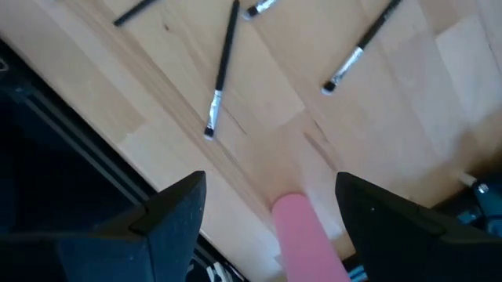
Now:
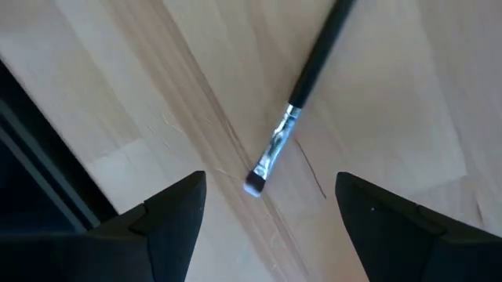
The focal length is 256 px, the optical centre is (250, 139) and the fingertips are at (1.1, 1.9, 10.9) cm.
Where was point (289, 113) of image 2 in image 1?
[216, 94]
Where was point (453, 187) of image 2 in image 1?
[302, 115]
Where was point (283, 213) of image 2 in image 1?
[227, 147]
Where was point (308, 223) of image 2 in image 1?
[243, 151]
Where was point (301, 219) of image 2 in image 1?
[238, 149]
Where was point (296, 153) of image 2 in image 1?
[224, 112]
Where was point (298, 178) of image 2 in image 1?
[229, 125]
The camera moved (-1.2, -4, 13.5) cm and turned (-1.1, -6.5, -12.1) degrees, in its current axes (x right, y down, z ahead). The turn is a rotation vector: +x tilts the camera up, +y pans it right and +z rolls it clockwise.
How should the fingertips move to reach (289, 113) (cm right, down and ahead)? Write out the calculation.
In image 1: (216, 94)
Lens distortion: small
Without the rotation = (216, 94) rotated by (1.1, 6.5, 12.1) degrees = (256, 86)
Parallax in x = 256 - 289 = -33 px
Pixels from centre = 256 - 250 = 6 px
Depth = (focal length × move right - pixels from centre × move ahead) / parallax = (256 × (-1.2) - 6 × 13.5) / (-33) = (-307.2 - 81) / (-33) = -388.2 / (-33) = 11.8 cm
Right of the camera = (x - centre x) × depth / focal length = (289 - 250) × 11.8 / 256 = 1.8 cm
Down from the camera = (y - centre y) × depth / focal length = (113 - 139) × 11.8 / 256 = -1.2 cm
Offset = (right, down, depth) - fingertips = (1.8, -1.2, 11.8) - (1.1, 1.9, 10.9) = (0.7, -3.1, 0.9) cm
Between the fingers? no
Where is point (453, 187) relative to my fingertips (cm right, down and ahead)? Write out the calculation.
In image 1: (302, 115)
Lens distortion: small
Without the rotation = (302, 115) rotated by (1.1, 6.5, 12.1) degrees = (338, 124)
Parallax in x = 338 - 453 = -115 px
Pixels from centre = 338 - 250 = 88 px
Depth = (focal length × move right - pixels from centre × move ahead) / parallax = (256 × (-1.2) - 88 × 13.5) / (-115) = (-307.2 - 1188) / (-115) = -1495.2 / (-115) = 13.0 cm
Right of the camera ≈ 10.5 cm
Down from the camera ≈ 2.5 cm
Offset = (right, down, depth) - fingertips = (10.5, 2.5, 13.0) - (1.1, 1.9, 10.9) = (9.4, 0.6, 2.1) cm
Between the fingers? no
